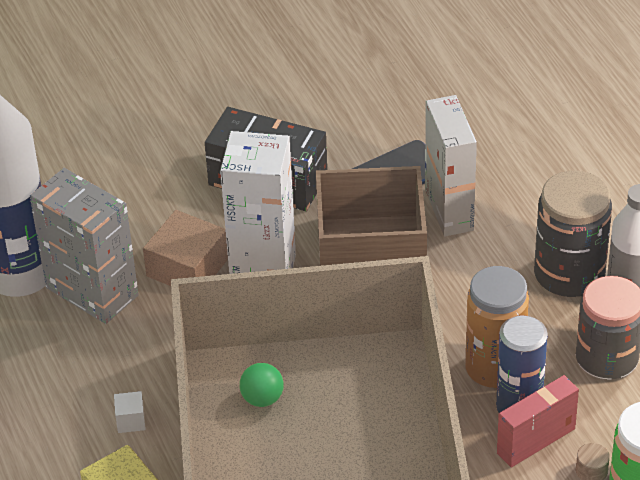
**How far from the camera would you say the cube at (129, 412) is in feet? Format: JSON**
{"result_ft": 8.0}

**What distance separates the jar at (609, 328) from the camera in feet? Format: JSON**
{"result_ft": 7.9}

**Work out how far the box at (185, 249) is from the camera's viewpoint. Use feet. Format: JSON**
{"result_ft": 8.5}

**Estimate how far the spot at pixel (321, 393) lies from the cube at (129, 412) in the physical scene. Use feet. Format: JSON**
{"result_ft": 0.7}

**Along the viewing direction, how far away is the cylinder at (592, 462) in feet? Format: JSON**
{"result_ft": 7.8}

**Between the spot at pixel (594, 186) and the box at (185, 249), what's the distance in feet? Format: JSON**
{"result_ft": 1.6}

